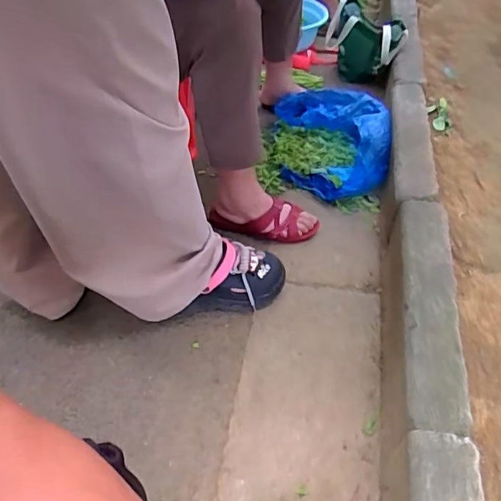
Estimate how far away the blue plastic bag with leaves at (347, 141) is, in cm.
118.7
